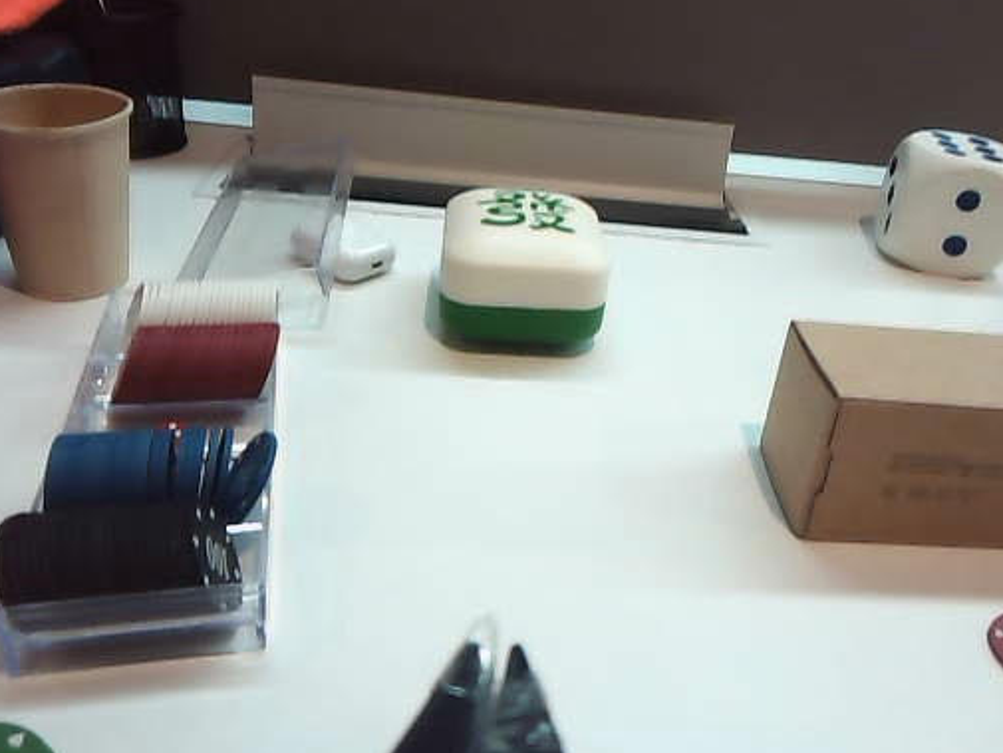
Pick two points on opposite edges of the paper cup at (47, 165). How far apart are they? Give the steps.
Real span ≈ 11.0 cm
Endpoints: (47, 84), (47, 299)
Span in the image = 299 - 84 = 215 px
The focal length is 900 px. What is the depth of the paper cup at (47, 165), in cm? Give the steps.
Depth = focal length · real span / span in the image = 900 · 11.0 / 215 = 46.0 cm
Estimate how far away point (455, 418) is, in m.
0.413
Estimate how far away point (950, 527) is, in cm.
36.8
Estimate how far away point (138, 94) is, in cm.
64.0
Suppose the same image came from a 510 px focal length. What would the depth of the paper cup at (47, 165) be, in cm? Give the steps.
Depth = focal length · real span / span in the image = 510 · 11.0 / 215 = 26.1 cm
